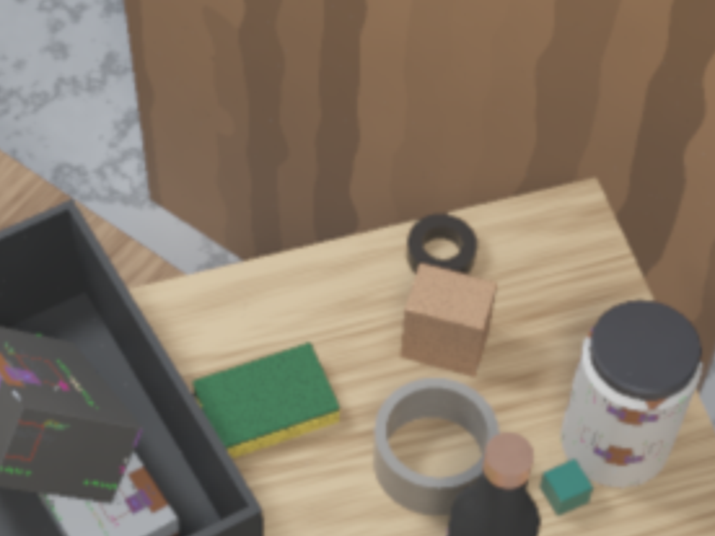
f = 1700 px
Along the camera's viewing axis, the box at (x=34, y=413) is 1.14 meters out.
Along the camera's viewing axis, the block at (x=566, y=488) is 1.27 meters out.
Along the camera's viewing axis, pixel (x=107, y=192) is 2.21 meters out.
Along the camera's viewing axis, pixel (x=426, y=361) is 1.35 meters out.
Along the camera's viewing axis, pixel (x=164, y=22) is 1.87 meters out.
